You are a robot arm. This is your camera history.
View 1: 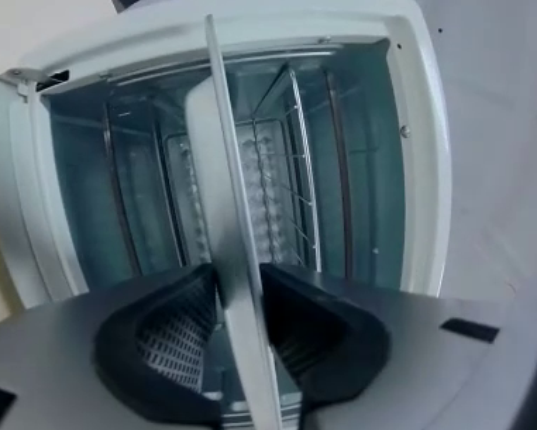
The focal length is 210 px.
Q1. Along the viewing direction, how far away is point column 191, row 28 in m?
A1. around 0.069 m

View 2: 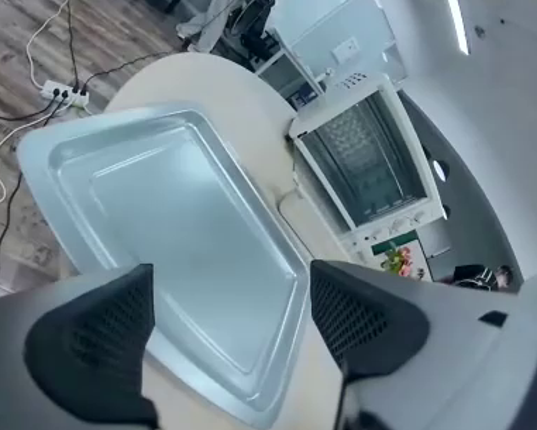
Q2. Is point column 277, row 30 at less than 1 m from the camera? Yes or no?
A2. no

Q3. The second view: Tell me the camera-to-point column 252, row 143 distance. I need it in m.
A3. around 0.358 m

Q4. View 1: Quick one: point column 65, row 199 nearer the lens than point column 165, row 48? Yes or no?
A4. no

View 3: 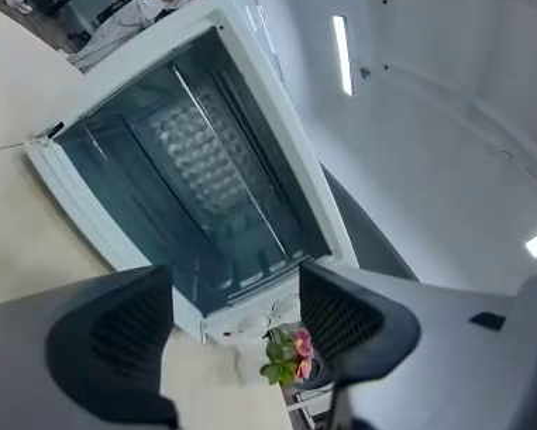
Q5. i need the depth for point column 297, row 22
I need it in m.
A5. around 2.706 m

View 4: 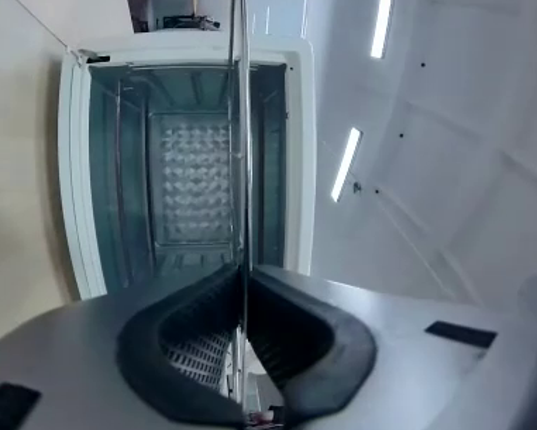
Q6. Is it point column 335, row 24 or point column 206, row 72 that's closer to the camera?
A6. point column 206, row 72

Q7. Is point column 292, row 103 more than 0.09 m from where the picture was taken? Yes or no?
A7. yes

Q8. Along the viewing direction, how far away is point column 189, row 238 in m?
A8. around 0.464 m

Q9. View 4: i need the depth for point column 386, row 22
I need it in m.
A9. around 1.695 m

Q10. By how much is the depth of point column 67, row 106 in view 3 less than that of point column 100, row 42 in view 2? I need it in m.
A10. 0.682 m

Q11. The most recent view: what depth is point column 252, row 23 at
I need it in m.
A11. around 2.313 m

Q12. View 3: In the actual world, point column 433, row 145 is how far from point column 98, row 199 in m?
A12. around 4.172 m

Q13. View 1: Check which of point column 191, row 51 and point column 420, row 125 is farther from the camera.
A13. point column 420, row 125

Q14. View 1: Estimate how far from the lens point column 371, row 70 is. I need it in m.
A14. around 0.115 m

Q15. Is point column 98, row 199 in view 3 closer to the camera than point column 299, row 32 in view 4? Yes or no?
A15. yes

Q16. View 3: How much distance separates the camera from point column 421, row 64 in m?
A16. around 2.175 m

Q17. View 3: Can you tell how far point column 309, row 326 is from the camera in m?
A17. around 0.096 m

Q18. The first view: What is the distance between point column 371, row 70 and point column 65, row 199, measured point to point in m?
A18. around 0.216 m

